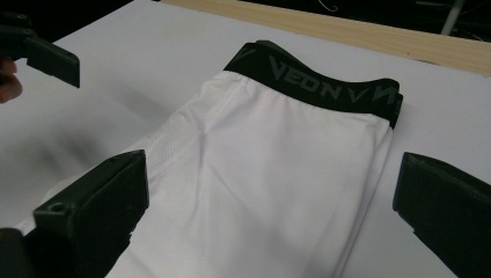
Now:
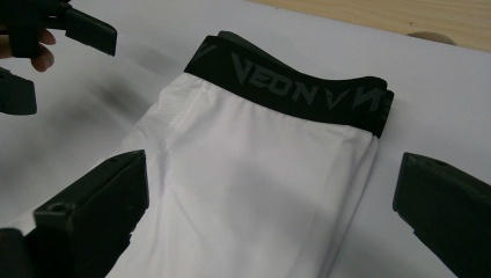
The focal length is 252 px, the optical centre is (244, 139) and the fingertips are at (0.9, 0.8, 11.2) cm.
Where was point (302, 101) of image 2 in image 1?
[329, 96]
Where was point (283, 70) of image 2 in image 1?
[311, 72]
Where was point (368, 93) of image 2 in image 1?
[386, 89]
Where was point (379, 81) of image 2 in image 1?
[394, 82]
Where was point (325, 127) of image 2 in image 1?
[350, 116]
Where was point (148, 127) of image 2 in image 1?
[191, 112]
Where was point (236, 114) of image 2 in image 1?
[272, 104]
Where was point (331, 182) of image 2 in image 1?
[356, 158]
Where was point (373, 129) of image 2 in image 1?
[390, 118]
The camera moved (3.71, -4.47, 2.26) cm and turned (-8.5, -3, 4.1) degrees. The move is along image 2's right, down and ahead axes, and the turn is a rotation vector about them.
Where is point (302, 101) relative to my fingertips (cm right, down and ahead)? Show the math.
Match in image 1: (329, 96)
Lens distortion: small
Corrected for the turn = (329, 96) rotated by (8.5, 3, -4.1) degrees = (343, 48)
Shift in y = 48 - 101 = -53 px
Pixels from centre = 48 - 139 = -91 px
Depth = (focal length * move down - pixels from centre * move ahead) / shift = (252 * (-4.47) - (-91) * 2.26) / (-53) = (-1126.44 - (-205.66)) / (-53) = -920.78 / (-53) = 17.4 cm
Right of the camera = (x - centre x) * depth / focal length = (302 - 244) * 17.4 / 252 = 4.0 cm
Down from the camera = (y - centre y) * depth / focal length = (101 - 139) * 17.4 / 252 = -2.6 cm
Offset = (right, down, depth) - fingertips = (4.0, -2.6, 17.4) - (0.9, 0.8, 11.2) = (3.1, -3.4, 6.2) cm
Between the fingers? no
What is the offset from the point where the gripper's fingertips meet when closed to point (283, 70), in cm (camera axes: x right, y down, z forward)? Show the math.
Match in image 1: (311, 72)
Lens distortion: small
Corrected for the turn = (311, 72) rotated by (8.5, 3, -4.1) degrees = (323, 23)
Shift in y = 23 - 70 = -47 px
Pixels from centre = 23 - 139 = -116 px
Depth = (focal length * move down - pixels from centre * move ahead) / shift = (252 * (-4.47) - (-116) * 2.26) / (-47) = (-1126.44 - (-262.16)) / (-47) = -864.28 / (-47) = 18.4 cm
Right of the camera = (x - centre x) * depth / focal length = (283 - 244) * 18.4 / 252 = 2.8 cm
Down from the camera = (y - centre y) * depth / focal length = (70 - 139) * 18.4 / 252 = -5.0 cm
Offset = (right, down, depth) - fingertips = (2.8, -5.0, 18.4) - (0.9, 0.8, 11.2) = (1.9, -5.8, 7.2) cm
Between the fingers? no
